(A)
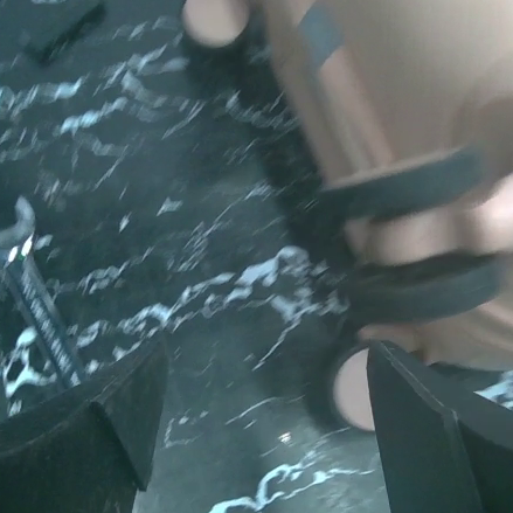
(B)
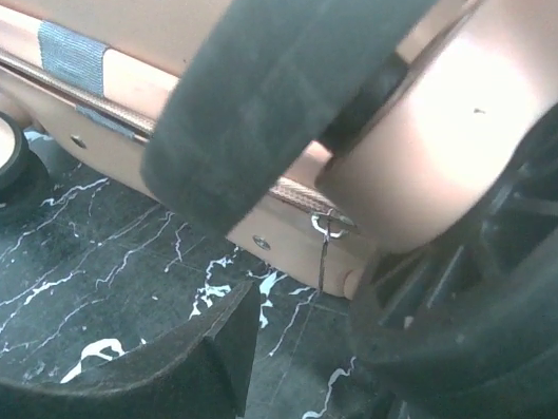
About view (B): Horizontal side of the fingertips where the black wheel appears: left
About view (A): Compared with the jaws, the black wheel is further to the right in the image.
